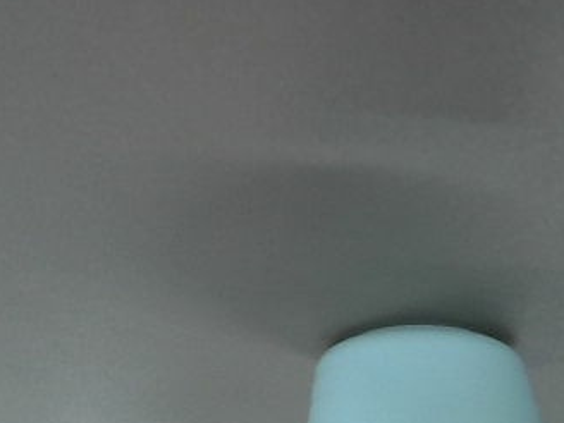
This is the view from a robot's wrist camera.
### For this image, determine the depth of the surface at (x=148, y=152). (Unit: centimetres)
13.5 cm from the camera.

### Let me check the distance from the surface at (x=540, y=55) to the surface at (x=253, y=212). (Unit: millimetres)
Looks like 64 mm.

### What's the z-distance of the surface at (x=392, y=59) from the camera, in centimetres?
Somewhere near 11.1 cm.

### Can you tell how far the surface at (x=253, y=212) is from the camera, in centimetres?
Approximately 15.3 cm.

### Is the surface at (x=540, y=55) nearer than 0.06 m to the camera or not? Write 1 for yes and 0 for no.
0

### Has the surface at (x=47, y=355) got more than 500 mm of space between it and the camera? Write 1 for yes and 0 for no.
0

